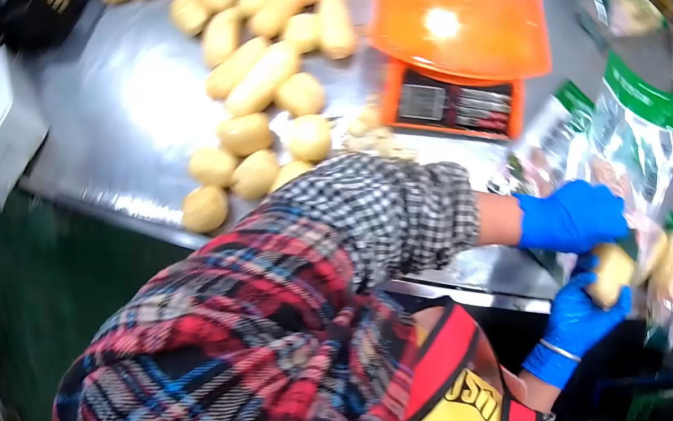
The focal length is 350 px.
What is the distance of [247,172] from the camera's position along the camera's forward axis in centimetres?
56.6

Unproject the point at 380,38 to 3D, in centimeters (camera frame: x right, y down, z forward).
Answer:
(6.1, -27.4, 49.9)

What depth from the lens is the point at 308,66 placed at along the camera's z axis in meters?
0.640

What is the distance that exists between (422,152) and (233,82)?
36.5cm

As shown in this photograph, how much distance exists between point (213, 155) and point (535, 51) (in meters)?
0.578

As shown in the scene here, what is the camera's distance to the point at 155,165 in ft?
2.161

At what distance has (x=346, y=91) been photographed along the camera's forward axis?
0.621 meters

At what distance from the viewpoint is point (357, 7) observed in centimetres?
62.6

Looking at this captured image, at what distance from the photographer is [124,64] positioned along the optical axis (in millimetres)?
696

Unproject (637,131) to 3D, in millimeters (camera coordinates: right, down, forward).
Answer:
(432, -119, 350)

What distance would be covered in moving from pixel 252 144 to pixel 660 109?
0.675 m

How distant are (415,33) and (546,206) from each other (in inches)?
13.75

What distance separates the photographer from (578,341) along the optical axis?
32.2 centimetres

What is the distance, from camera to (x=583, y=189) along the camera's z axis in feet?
1.032

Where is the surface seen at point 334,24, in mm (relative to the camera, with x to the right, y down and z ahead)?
(-16, -349, 588)

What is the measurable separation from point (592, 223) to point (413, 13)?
0.424 m

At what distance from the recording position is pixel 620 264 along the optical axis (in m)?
0.316
